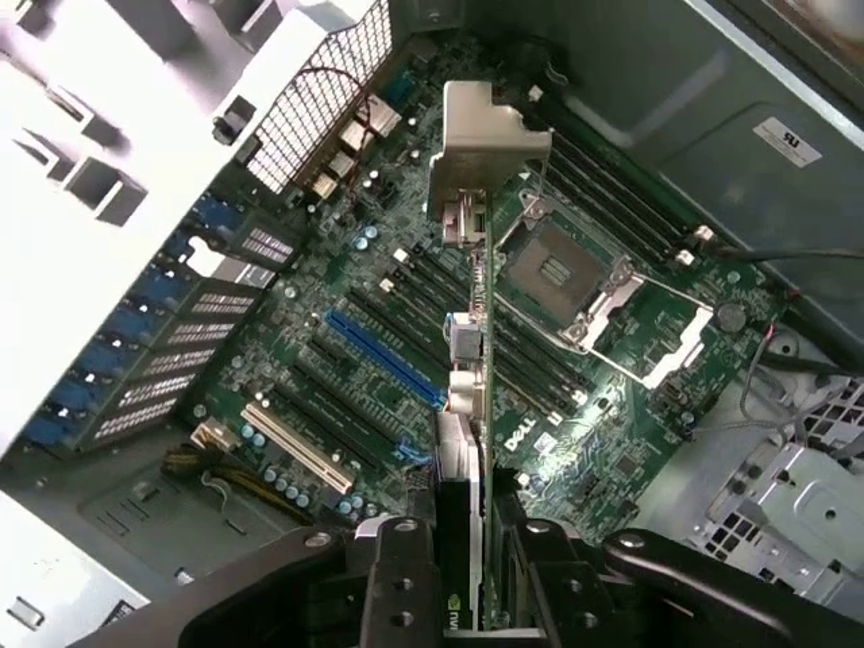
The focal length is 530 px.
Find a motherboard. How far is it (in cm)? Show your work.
Position in the image: (328, 385)
Opposite edges: (303, 509), (591, 131)
Apparent size = √((591 - 303)² + (509 - 131)²) = 475 px
Physical size ≈ 31.8 cm
Distance from the camera = focal length · physical size / apparent size = 530 · 31.8 / 475 = 35.5 cm
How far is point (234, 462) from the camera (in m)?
0.349
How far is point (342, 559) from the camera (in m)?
0.099
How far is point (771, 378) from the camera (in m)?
0.374
